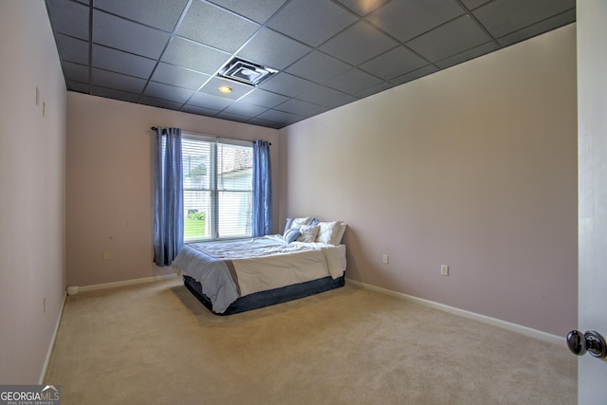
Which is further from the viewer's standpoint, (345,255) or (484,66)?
(345,255)

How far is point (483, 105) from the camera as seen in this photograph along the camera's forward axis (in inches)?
116

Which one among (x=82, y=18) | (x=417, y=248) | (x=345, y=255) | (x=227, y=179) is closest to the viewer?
(x=82, y=18)

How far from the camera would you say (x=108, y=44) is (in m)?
2.71

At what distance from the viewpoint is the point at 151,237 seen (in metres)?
4.46

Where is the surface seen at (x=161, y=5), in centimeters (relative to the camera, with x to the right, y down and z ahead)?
(-108, -150, 221)

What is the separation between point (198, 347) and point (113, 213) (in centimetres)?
275

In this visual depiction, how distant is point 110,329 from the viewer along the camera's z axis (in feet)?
9.01

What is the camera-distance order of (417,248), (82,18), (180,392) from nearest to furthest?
1. (180,392)
2. (82,18)
3. (417,248)

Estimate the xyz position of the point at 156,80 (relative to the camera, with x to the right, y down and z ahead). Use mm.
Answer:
(-1777, -1474, 3508)

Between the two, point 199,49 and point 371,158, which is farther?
point 371,158

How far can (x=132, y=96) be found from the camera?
403 cm

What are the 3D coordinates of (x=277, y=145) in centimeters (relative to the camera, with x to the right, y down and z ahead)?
(-53, -115, 589)

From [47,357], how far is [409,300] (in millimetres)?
3500

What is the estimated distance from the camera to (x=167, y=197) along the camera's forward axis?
4508 millimetres

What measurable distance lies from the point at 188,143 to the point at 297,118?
6.23 feet

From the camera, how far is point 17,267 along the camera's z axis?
59.2 inches

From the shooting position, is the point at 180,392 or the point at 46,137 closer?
the point at 180,392

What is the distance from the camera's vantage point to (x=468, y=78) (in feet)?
9.99

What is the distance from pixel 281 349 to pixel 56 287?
7.71 feet

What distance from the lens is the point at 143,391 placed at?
187 centimetres

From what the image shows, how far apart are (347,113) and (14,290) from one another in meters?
4.02

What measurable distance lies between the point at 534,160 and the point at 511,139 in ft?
0.90
